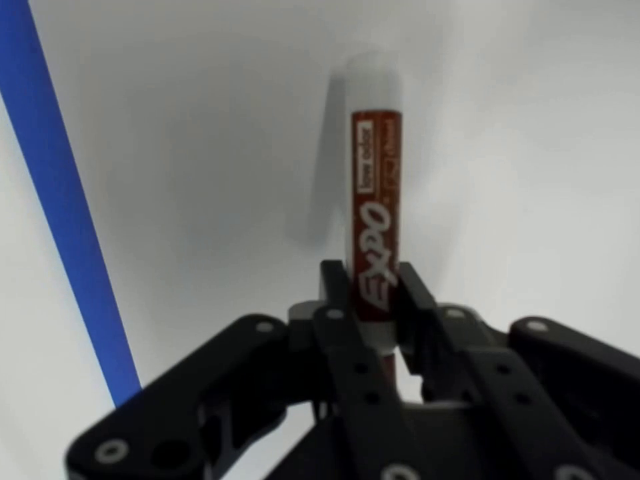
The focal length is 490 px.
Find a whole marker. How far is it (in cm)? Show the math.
Location: (374, 284)
Edges: (347, 216), (399, 216)
Apparent size = 399 - 347 = 52 px
True size ≈ 1.6 cm
Distance = focal length · true size / apparent size = 490 · 1.6 / 52 = 15.1 cm
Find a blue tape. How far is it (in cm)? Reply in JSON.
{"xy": [30, 92], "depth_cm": 19.7}
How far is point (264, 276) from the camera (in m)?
0.236
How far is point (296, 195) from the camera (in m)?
0.204
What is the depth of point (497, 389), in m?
0.092
